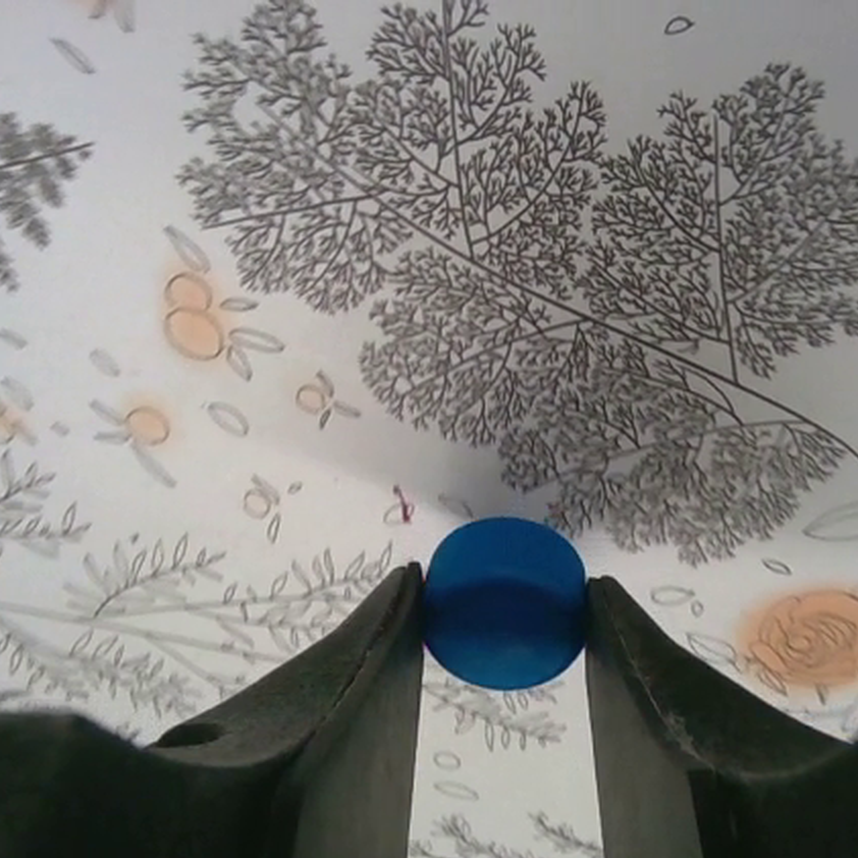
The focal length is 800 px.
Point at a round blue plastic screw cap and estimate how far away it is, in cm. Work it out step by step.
Location: (504, 579)
Edges: (505, 518), (505, 689)
Size in pixels = 689 − 518 = 171 px
Real size ≈ 3.1 cm
Depth = focal length × real size ÷ size in pixels = 800 × 3.1 ÷ 171 = 14.5 cm
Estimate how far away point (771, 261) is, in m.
0.134
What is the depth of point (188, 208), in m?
0.139
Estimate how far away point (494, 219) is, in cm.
13.5
